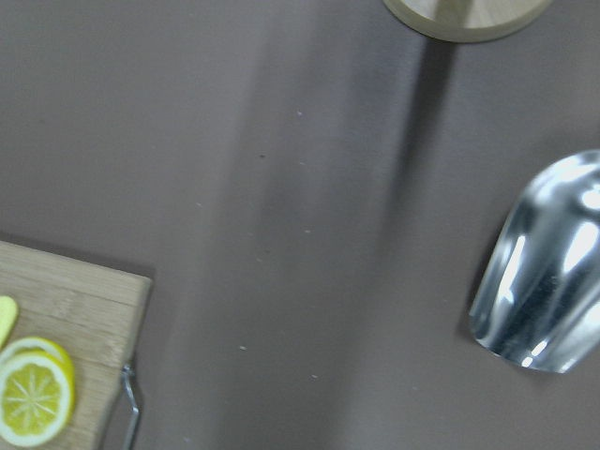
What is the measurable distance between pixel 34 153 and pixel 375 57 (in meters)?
0.283

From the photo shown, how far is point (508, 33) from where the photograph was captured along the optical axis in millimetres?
327

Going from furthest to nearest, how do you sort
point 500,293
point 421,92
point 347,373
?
point 421,92, point 347,373, point 500,293

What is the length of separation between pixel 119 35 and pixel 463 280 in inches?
13.12

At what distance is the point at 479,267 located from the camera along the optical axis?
0.310 meters

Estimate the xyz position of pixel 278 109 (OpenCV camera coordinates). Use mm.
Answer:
(-17, -89, 337)

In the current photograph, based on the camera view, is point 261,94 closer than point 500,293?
No

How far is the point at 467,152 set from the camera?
321 millimetres

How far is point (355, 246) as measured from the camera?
0.319 metres

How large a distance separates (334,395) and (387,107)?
0.707 ft

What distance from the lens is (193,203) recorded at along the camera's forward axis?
333 mm

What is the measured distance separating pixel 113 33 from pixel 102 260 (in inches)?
7.36

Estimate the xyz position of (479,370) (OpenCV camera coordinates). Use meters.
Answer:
(0.124, 0.102, 0.301)

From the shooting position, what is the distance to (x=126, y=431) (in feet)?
1.029

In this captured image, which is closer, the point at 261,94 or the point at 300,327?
the point at 300,327

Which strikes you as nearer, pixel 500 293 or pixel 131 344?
pixel 500 293

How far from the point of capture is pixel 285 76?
1.115 ft

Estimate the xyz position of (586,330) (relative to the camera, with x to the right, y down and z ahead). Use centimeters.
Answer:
(18.1, 6.8, 27.4)

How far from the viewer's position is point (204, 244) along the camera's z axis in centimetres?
32.8

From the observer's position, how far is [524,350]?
28.5 centimetres

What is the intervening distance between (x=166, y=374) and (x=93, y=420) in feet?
0.182

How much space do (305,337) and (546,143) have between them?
22.6 cm

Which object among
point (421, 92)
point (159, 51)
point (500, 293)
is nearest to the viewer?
point (500, 293)
